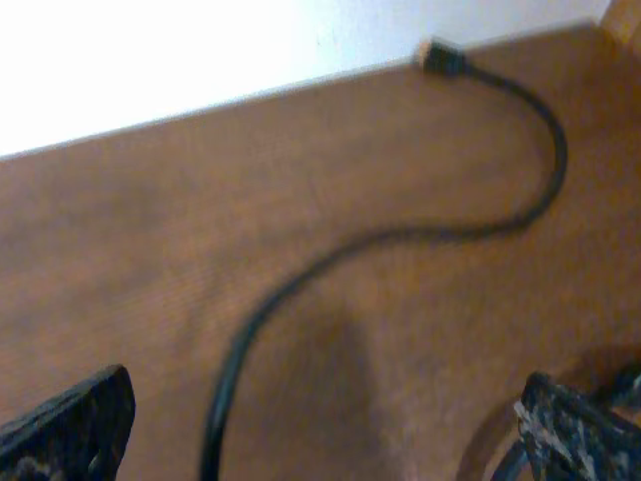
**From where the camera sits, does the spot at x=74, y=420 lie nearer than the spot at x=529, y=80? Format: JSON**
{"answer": true}

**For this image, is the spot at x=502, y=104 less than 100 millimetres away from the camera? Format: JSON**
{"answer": false}

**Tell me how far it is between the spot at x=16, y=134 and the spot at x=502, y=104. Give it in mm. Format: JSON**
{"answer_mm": 263}

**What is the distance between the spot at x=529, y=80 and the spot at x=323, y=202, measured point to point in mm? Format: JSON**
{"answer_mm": 168}

